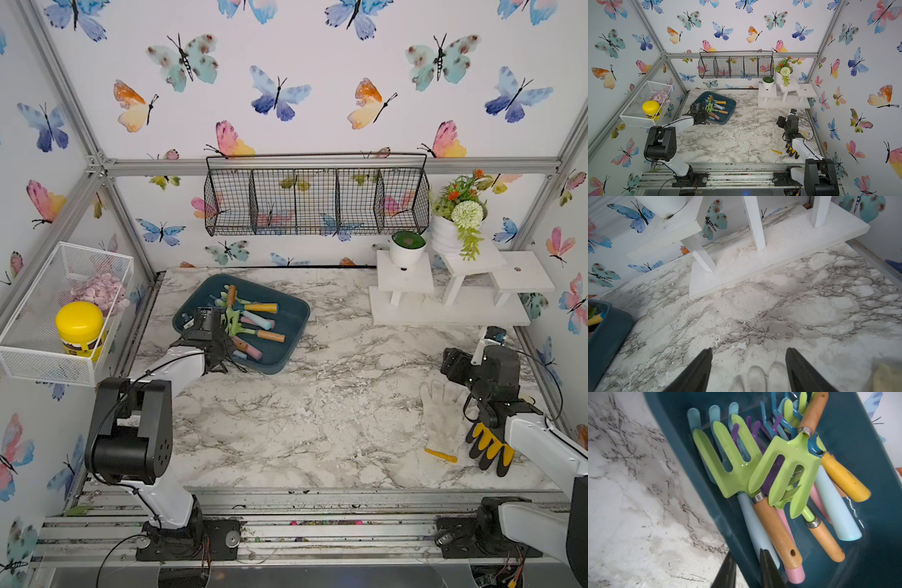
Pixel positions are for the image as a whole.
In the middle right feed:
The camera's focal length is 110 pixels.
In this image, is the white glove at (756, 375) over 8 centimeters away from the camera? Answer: yep
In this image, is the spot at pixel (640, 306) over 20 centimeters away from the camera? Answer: yep
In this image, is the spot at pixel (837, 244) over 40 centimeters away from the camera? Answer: nope
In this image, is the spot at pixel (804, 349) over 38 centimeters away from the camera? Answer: nope
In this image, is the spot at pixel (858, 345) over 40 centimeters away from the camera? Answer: nope
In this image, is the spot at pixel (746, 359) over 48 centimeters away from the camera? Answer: nope
